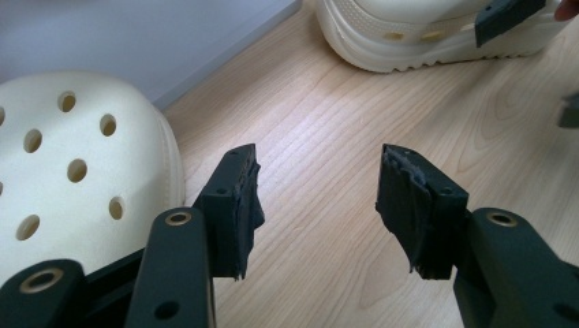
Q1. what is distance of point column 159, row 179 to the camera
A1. It's about 12 centimeters away.

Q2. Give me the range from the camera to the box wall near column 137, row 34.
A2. It's 21 centimeters away.

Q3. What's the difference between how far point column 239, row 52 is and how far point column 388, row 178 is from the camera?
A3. 13 centimeters, approximately.

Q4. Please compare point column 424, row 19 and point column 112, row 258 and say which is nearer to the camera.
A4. That would be point column 112, row 258.

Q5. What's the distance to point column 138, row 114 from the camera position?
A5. The camera is 13 centimeters from point column 138, row 114.

